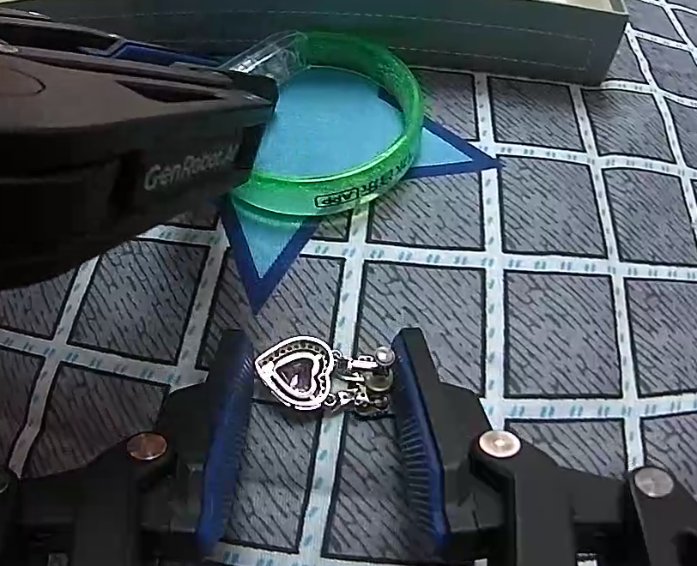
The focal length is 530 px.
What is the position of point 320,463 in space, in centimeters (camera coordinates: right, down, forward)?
(-0.6, 4.3, 12.0)

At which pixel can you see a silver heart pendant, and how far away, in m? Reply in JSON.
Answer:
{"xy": [308, 380], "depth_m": 0.129}

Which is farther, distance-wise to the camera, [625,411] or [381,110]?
[381,110]

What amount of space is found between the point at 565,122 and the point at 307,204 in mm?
101

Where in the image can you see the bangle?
[377, 153]

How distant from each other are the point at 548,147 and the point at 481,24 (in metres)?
0.050

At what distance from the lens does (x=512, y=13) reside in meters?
0.160

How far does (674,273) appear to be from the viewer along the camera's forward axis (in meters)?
0.144

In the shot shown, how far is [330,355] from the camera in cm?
13.2

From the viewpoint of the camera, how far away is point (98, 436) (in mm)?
121

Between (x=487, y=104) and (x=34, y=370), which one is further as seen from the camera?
(x=487, y=104)

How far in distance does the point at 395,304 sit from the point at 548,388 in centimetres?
4.7

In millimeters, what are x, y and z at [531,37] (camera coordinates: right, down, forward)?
(68, -87, 168)

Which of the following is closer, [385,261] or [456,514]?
[456,514]

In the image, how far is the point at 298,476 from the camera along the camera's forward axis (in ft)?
0.388

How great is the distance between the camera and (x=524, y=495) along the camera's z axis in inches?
2.65

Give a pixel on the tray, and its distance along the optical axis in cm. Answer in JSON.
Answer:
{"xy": [334, 24], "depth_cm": 17.3}

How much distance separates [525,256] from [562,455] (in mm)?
58

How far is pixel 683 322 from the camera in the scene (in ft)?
0.447

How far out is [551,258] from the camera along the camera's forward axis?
147mm
